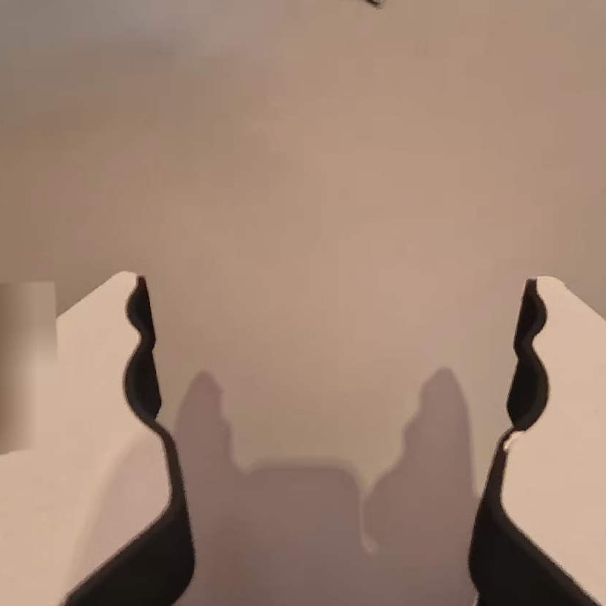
distance from camera to the spot at (x=599, y=32): 28 cm.
true distance the spot at (x=211, y=283) to the spot at (x=483, y=19): 20 cm.
more remote of the spot at (x=317, y=24) and the spot at (x=341, y=240): The spot at (x=317, y=24).
the spot at (x=172, y=190) camera depth: 30 cm.
the spot at (x=341, y=240)–the spot at (x=317, y=24) distance: 14 cm.
camera-to-spot at (x=211, y=283) distance: 27 cm.
Distance (the spot at (x=172, y=190), the spot at (x=599, y=32)): 23 cm.
